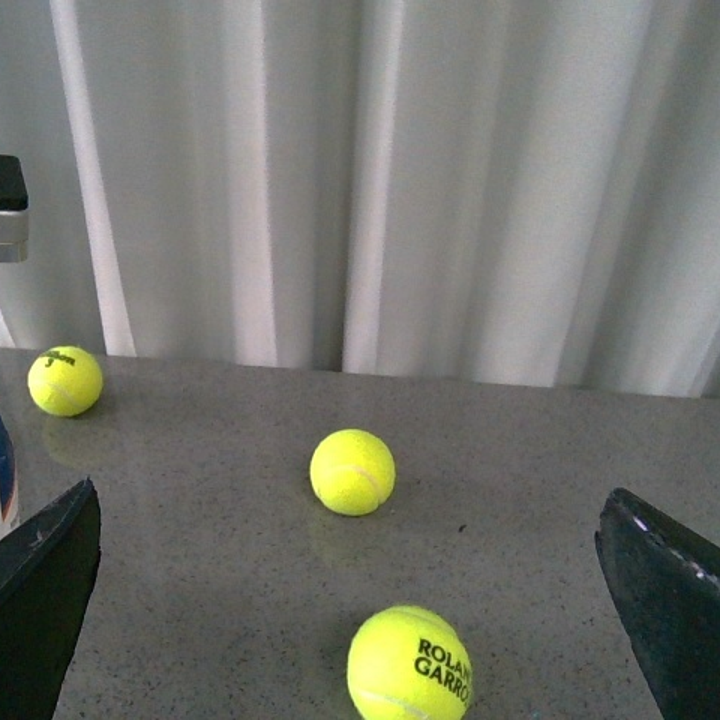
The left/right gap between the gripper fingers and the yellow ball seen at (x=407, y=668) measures 5.1 centimeters right.
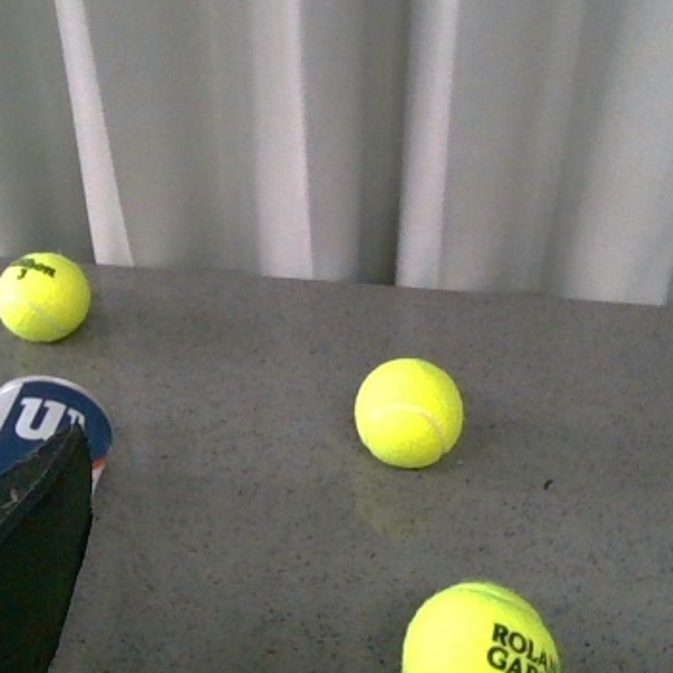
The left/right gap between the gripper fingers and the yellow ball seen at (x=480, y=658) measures 5.0 centimeters right.
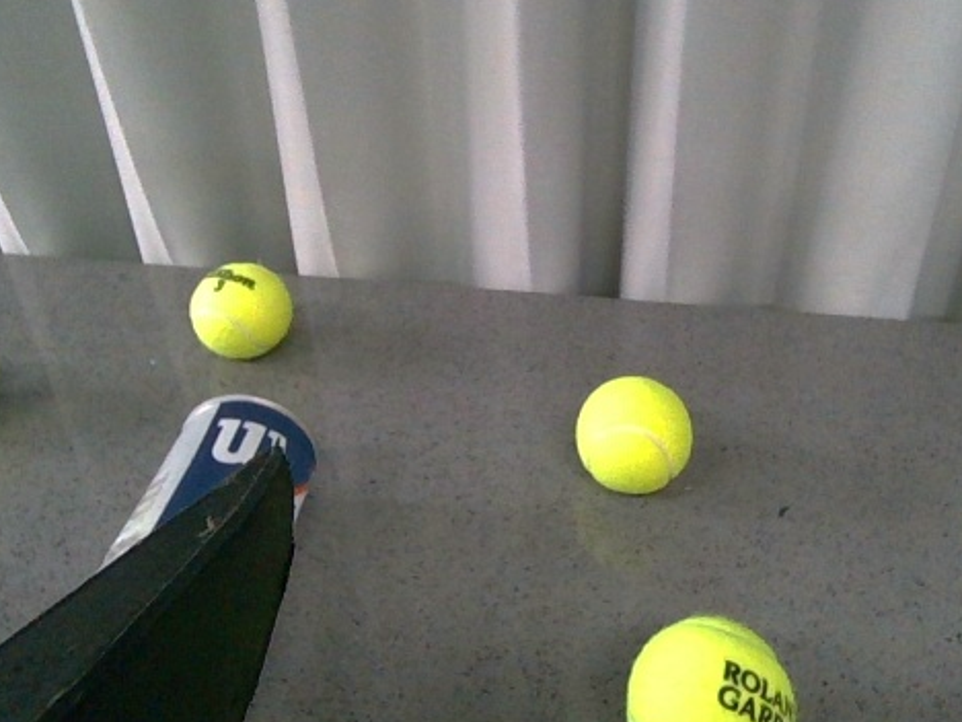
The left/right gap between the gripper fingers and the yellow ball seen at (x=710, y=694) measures 5.0 centimeters right.
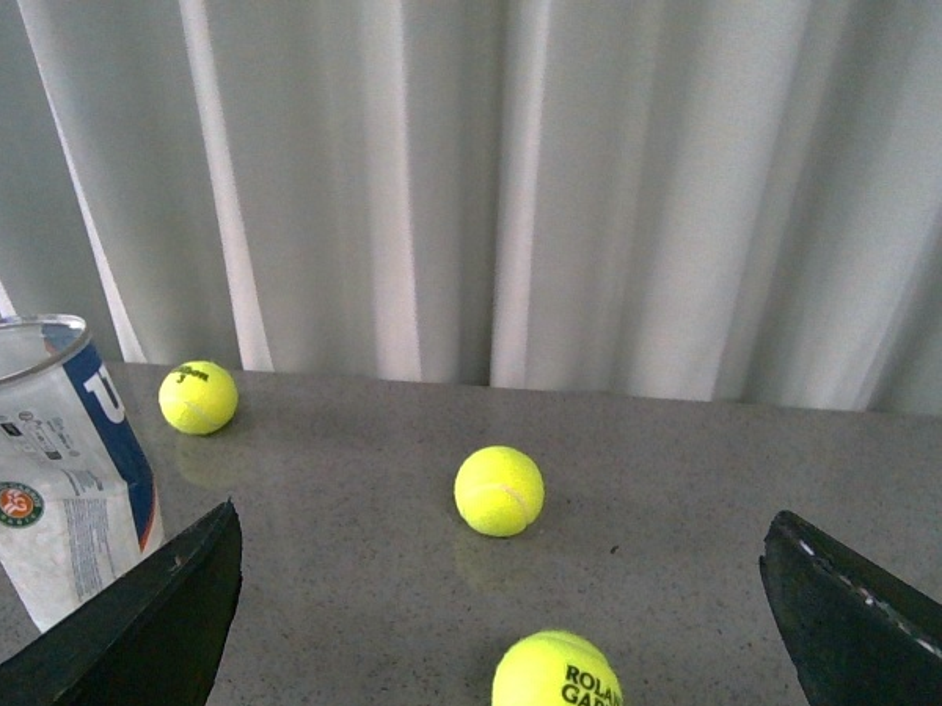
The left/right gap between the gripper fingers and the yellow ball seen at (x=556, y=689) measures 4.8 centimeters right.
